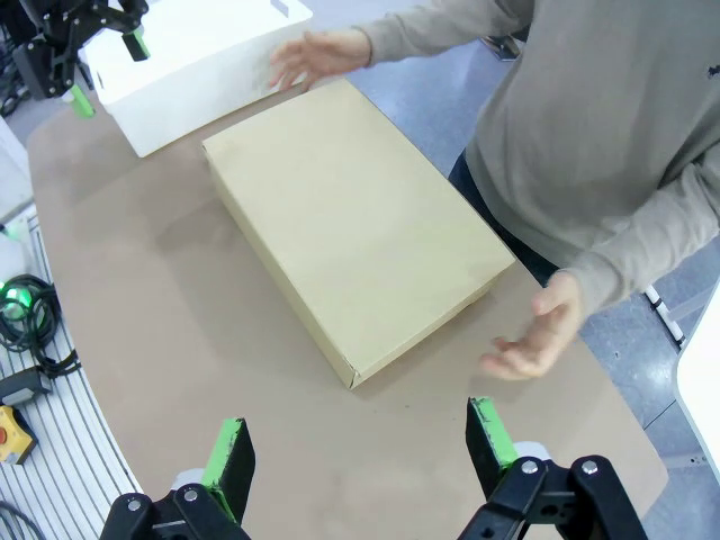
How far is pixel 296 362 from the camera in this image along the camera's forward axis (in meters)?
0.49

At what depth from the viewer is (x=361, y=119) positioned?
0.49 metres

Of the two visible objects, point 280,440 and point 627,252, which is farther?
point 280,440

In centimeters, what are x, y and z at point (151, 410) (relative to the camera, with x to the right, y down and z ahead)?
(-26.2, 16.5, 45.4)

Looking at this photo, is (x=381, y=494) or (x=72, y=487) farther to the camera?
(x=72, y=487)

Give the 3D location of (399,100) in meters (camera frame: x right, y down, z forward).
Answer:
(0.216, -0.941, 2.030)

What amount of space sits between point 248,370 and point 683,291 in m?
2.03

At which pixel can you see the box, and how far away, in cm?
[354, 225], 43.3 cm

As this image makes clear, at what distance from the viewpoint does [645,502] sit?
0.43 m

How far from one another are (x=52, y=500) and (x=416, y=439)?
635mm

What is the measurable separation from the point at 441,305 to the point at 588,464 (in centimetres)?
31.7

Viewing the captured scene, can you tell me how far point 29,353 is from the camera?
571 millimetres

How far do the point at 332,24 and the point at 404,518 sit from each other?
2.46m

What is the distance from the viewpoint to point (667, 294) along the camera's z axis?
1546 millimetres

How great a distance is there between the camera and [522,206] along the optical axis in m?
0.62

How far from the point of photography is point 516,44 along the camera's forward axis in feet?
7.50

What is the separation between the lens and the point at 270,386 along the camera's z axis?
477 mm

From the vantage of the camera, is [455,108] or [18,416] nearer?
[18,416]
